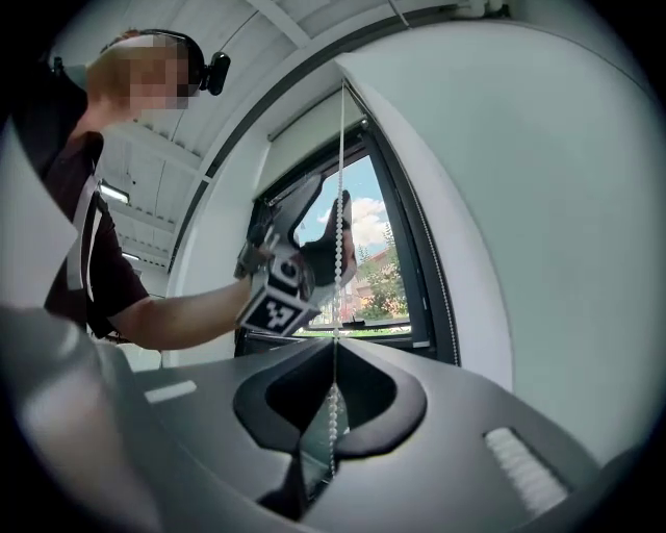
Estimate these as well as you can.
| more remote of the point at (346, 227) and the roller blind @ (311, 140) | The roller blind @ (311, 140) |
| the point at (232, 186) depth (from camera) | 0.70 m |
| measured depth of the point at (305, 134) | 0.72 m |
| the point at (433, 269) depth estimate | 0.27 m |
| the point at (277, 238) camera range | 0.17 m |
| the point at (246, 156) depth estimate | 0.80 m |
